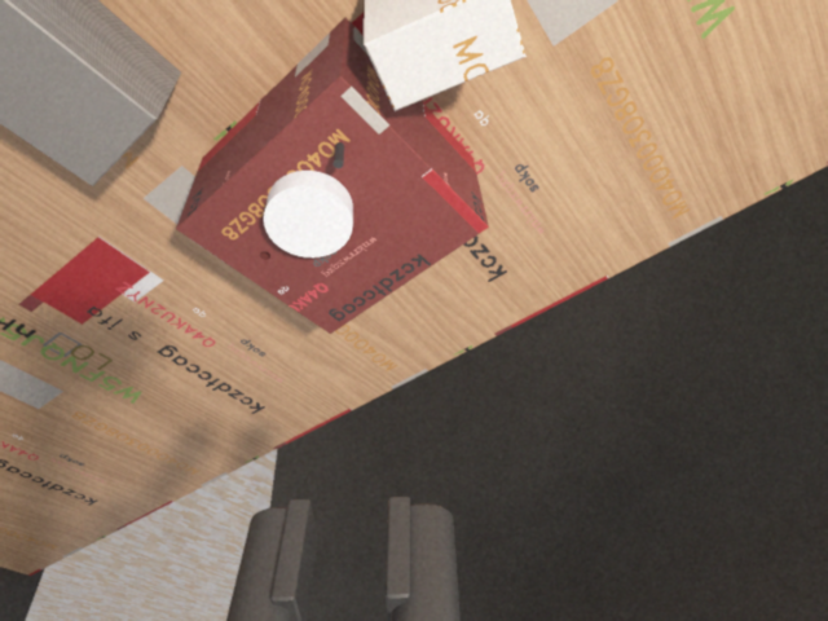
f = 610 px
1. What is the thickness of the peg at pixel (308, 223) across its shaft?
~3.7 cm
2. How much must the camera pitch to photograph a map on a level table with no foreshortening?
~45 degrees
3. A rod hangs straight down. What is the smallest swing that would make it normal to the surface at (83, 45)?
~90 degrees
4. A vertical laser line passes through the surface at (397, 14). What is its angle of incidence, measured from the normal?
~90 degrees
